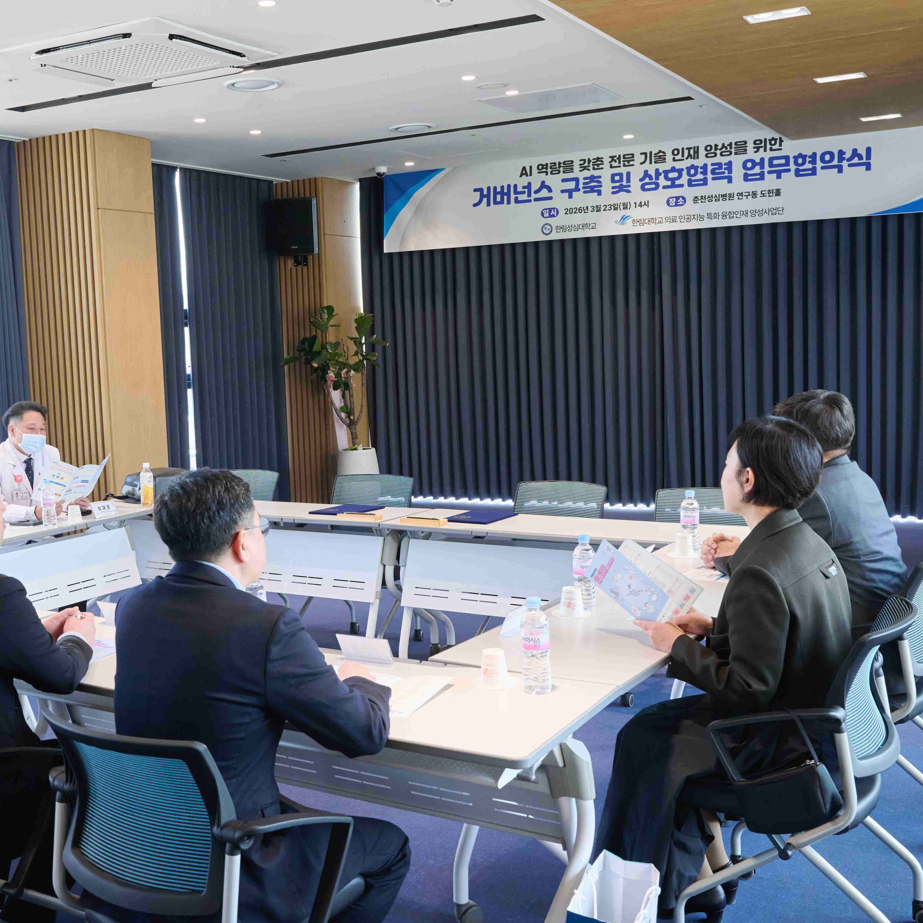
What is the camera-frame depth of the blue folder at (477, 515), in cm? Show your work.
Edges: (447, 517), (511, 516)
True size across the view ≈ 27.1 cm
Apparent size = sqrt((511 - 447)^2 + (517 - 516)^2) = 64 px
Focal length ≈ 1200 px
Distance = focal length * true size / apparent size = 1200 * 27.1 / 64 = 508.1 cm
